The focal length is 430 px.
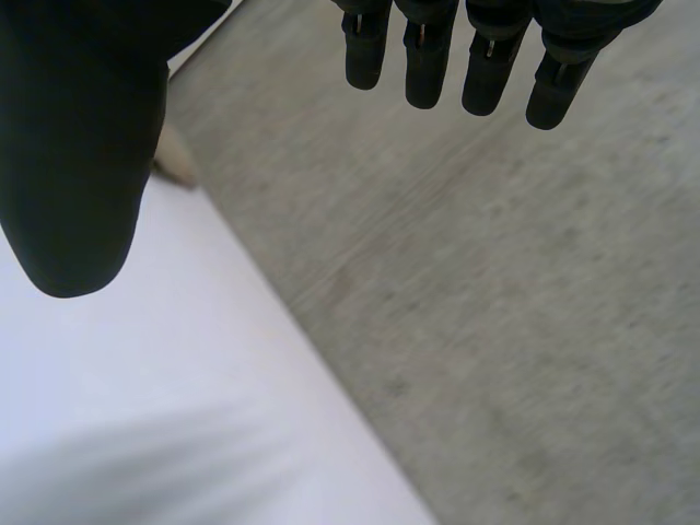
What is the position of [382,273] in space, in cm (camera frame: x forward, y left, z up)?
(68.0, -5.7, -2.4)

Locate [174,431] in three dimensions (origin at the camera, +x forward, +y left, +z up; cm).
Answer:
(31.7, 12.7, -12.8)

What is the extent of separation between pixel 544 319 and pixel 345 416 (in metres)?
0.305

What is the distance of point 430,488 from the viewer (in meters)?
0.596

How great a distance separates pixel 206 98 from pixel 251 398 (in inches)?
26.62

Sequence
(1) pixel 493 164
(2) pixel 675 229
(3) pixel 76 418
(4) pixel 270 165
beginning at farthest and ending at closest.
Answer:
1. (4) pixel 270 165
2. (1) pixel 493 164
3. (2) pixel 675 229
4. (3) pixel 76 418

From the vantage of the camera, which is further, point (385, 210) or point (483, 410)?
point (385, 210)

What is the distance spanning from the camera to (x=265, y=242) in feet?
2.513

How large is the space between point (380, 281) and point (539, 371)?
0.848 feet

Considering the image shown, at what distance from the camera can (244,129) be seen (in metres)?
0.830

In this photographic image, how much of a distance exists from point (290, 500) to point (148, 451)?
0.141m

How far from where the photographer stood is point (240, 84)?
0.856m

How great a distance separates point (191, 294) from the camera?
48.6cm

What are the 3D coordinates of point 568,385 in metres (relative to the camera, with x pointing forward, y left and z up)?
(0.563, -0.292, -0.167)

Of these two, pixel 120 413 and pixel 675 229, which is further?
pixel 675 229

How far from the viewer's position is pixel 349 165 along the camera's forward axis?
736 millimetres

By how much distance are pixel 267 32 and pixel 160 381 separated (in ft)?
2.478

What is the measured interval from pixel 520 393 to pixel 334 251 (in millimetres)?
349

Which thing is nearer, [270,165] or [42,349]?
[42,349]

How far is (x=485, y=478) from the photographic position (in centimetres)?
57.6

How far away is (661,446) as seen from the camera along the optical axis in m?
0.517

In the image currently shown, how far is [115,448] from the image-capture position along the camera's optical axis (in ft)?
0.877

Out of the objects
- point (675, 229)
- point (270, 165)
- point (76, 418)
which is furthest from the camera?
point (270, 165)
